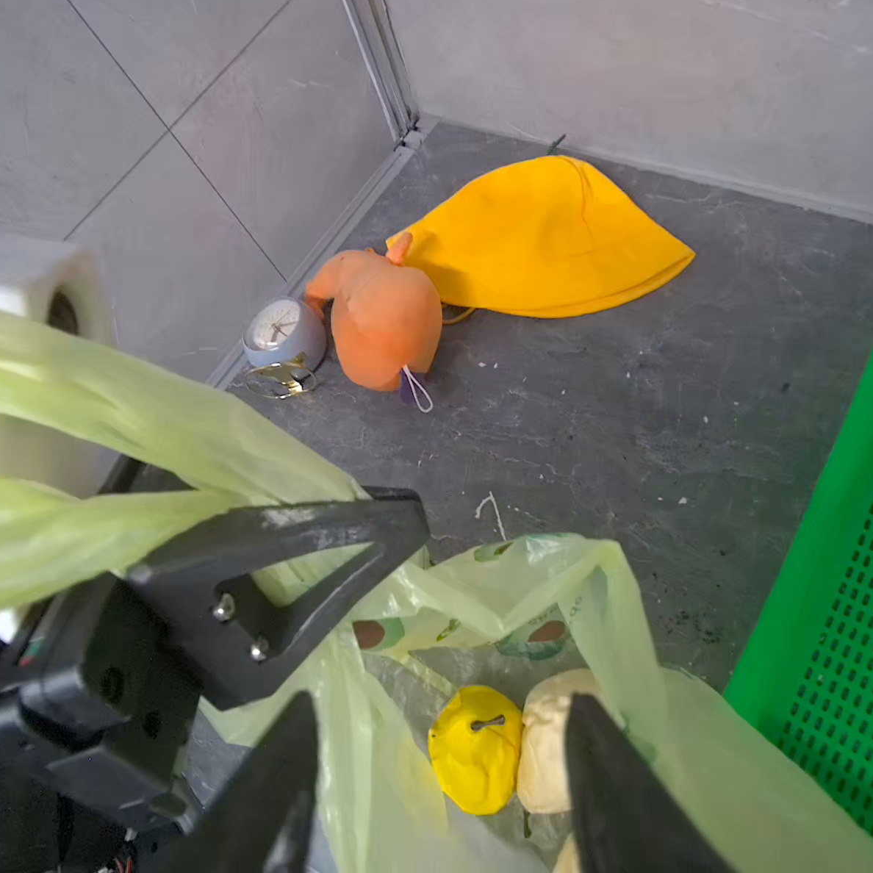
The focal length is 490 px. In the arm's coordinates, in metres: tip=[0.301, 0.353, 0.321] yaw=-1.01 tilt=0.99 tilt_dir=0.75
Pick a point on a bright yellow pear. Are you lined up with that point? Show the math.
Bright yellow pear: at (474, 751)
Going straight down, the gripper lands at: (571, 721)
Error right in the image ≈ -0.050 m
Error up in the image ≈ -0.015 m
Image right, in the arm's axes = (cos(yaw), sin(yaw)) = (cos(-1.01), sin(-1.01)) = (0.532, -0.847)
Image up, in the arm's axes = (-sin(yaw), cos(yaw)) = (0.847, 0.532)
Move = error right * image right + error up * image up = -0.050 * (0.532, -0.847) + (-0.015) * (0.847, 0.532) = (-0.039, 0.034) m
Target = tip + move = (0.301, 0.353) + (-0.039, 0.034) = (0.262, 0.387) m
Length of the move = sqrt((-0.039)^2 + 0.034^2) = 0.052 m
Lined up (within 0.02 m)? 0.052 >= 0.02, so no
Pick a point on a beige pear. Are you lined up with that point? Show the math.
Beige pear: at (546, 743)
Going straight down, the gripper lands at: (571, 721)
Error right in the image ≈ -0.009 m
Error up in the image ≈ -0.010 m
Image right, in the arm's axes = (cos(yaw), sin(yaw)) = (cos(-1.01), sin(-1.01)) = (0.532, -0.847)
Image up, in the arm's axes = (-sin(yaw), cos(yaw)) = (0.847, 0.532)
Move = error right * image right + error up * image up = -0.009 * (0.532, -0.847) + (-0.010) * (0.847, 0.532) = (-0.013, 0.002) m
Target = tip + move = (0.301, 0.353) + (-0.013, 0.002) = (0.288, 0.355) m
Length of the move = sqrt((-0.013)^2 + 0.002^2) = 0.013 m
Lined up (within 0.02 m)? 0.013 < 0.02, so yes
